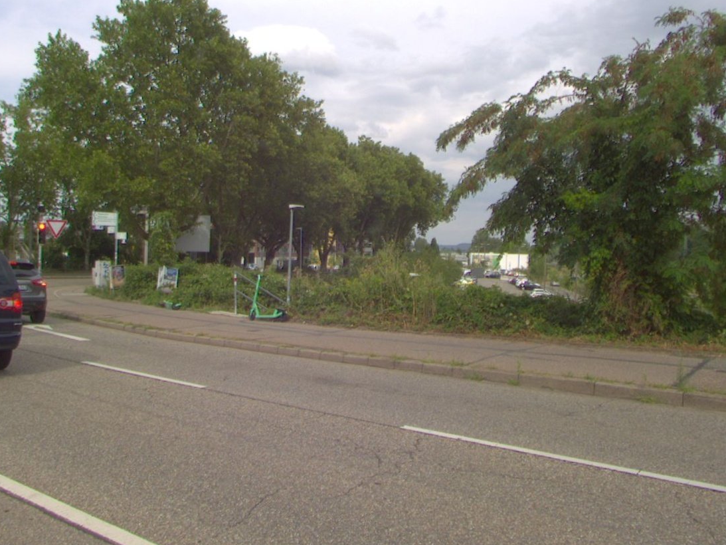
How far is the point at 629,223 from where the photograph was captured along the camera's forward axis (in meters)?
11.9

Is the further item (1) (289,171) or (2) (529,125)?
(1) (289,171)

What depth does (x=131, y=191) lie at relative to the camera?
42.4 m

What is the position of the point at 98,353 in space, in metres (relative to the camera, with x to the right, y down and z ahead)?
(-4.50, 1.32, 10.86)

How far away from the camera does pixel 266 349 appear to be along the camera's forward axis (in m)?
12.0

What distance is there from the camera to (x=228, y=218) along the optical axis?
5615cm

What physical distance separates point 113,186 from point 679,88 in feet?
120

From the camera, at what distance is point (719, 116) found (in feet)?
38.1

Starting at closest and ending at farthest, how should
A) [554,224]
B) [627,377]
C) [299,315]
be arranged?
[627,377], [554,224], [299,315]

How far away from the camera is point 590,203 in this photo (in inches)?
479

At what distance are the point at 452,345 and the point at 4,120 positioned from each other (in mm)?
64442

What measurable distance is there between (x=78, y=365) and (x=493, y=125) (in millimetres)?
9230

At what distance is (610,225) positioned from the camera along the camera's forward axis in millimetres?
12072

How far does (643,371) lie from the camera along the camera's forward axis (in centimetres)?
936

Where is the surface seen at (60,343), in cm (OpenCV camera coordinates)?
(-574, 130, 1207)

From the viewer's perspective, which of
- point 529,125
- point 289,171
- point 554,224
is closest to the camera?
point 529,125

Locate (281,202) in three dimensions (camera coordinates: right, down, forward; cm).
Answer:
(-708, -579, 5556)

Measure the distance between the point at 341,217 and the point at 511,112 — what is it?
55.3 m

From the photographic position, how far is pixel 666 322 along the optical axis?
12.5 m

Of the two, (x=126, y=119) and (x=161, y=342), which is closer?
(x=161, y=342)

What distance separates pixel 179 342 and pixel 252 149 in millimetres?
35597

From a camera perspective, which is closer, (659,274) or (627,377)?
(627,377)

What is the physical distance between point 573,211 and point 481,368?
4970 mm
